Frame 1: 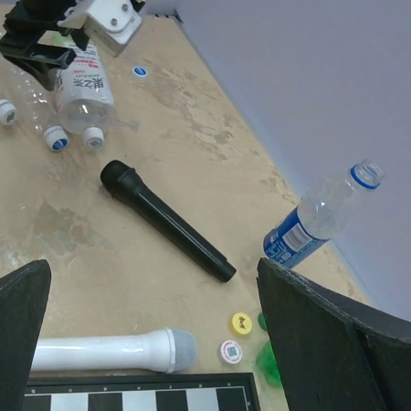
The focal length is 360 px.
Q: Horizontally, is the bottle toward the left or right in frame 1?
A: right
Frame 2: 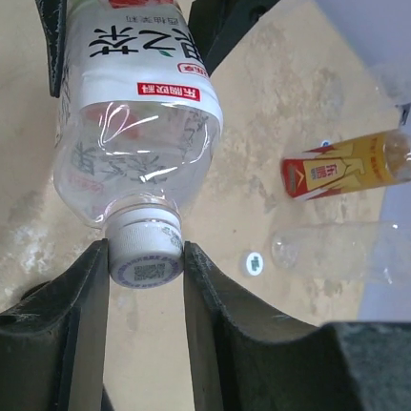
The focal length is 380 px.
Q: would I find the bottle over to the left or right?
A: left
